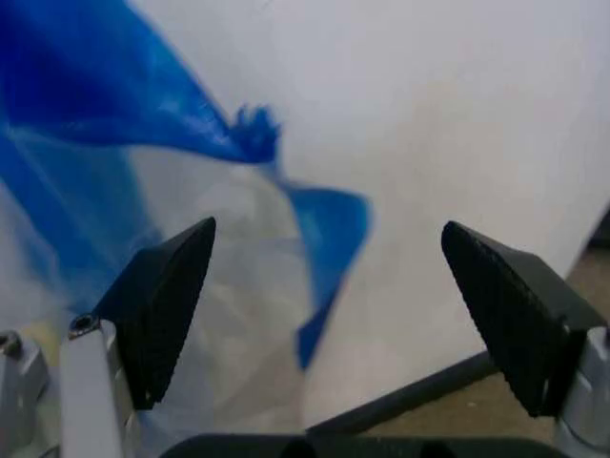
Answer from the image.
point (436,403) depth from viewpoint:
47.1 cm.
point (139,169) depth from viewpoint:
17.7 cm.
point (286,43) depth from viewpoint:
17.1 cm.
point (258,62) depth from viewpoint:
17.1 cm.
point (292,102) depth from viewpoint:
18.8 cm.
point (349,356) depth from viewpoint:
34.8 cm.
